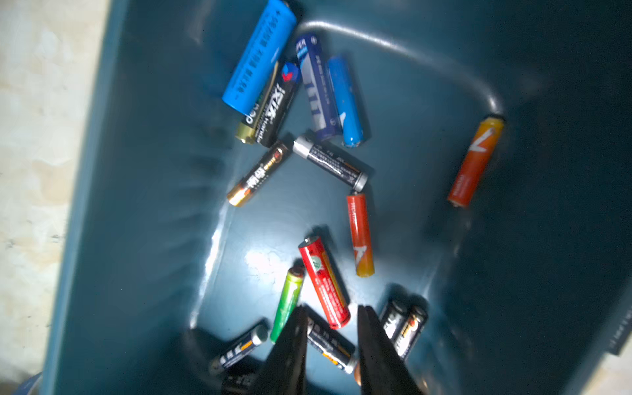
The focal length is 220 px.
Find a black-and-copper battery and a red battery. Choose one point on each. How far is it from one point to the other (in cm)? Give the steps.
Black-and-copper battery: pixel (242, 192), depth ≈ 12.3 cm
Red battery: pixel (317, 262), depth ≈ 12.0 cm
Difference across the image ≈ 5.5 cm
Depth difference = 12.3 - 12.0 = 0.3 cm
Distance = √(difference across the image² + depth difference²) = √(5.5² + 0.3²) = 5.5 cm
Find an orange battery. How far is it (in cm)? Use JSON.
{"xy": [492, 125], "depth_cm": 11.0}
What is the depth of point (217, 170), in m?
0.122
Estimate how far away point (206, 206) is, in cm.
12.4
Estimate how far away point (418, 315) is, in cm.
12.5
